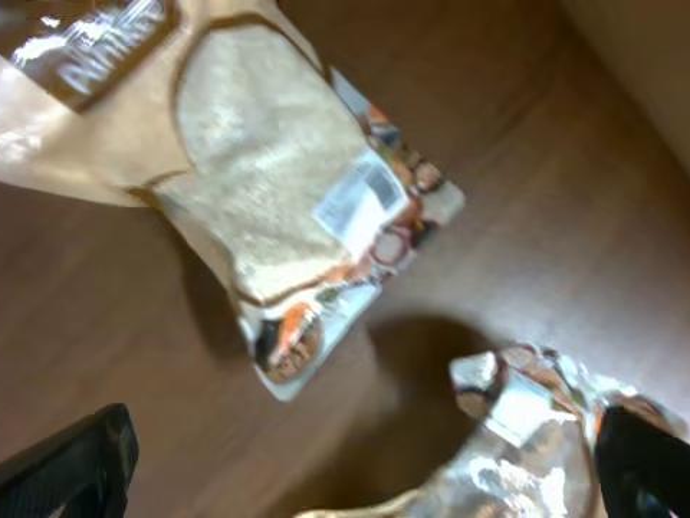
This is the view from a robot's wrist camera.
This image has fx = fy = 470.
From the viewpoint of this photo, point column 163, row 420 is 24.5 cm away.
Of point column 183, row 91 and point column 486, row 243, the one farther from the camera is point column 486, row 243.
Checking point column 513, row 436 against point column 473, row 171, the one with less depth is point column 513, row 436.
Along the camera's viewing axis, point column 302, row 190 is 23.6 cm out.
